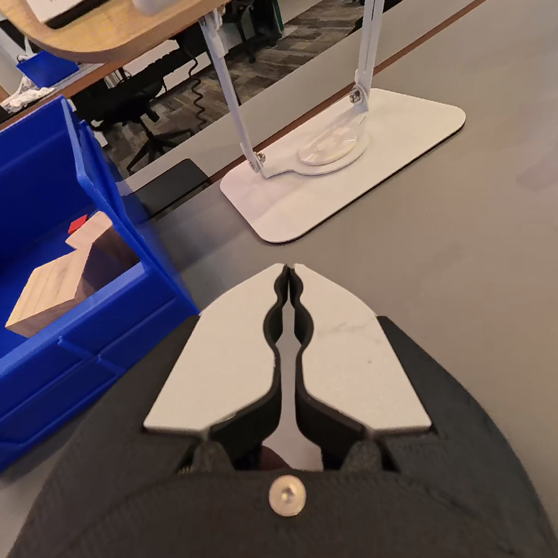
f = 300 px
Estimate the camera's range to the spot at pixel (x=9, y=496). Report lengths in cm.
~20.2 centimeters

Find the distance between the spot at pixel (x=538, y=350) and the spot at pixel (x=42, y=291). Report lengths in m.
~0.288 meters

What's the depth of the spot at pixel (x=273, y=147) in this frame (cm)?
~36.7 centimeters

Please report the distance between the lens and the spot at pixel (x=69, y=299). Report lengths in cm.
~17.7 centimeters

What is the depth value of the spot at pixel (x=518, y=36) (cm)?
~33.0 centimeters

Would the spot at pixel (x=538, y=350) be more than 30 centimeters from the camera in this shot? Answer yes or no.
no

